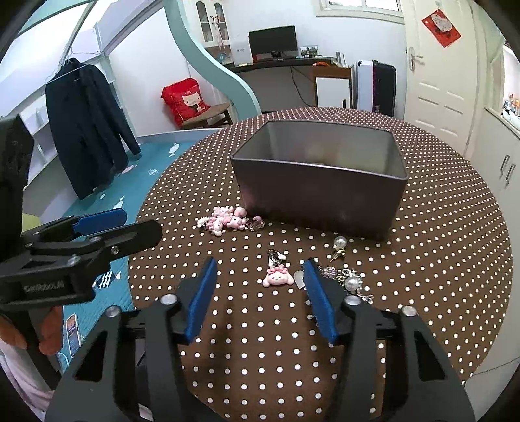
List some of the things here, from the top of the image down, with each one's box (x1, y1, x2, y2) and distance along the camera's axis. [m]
- red pillow: [161, 78, 209, 127], 1.520 m
- wooden stool: [181, 103, 233, 129], 1.542 m
- dark gray plastic bin: [231, 120, 408, 240], 0.133 m
- pearl charm: [333, 236, 347, 250], 0.157 m
- pink keychain charm: [262, 264, 295, 287], 0.149 m
- silver beaded bracelet: [318, 265, 374, 304], 0.130 m
- pearl charm: [344, 276, 362, 293], 0.130 m

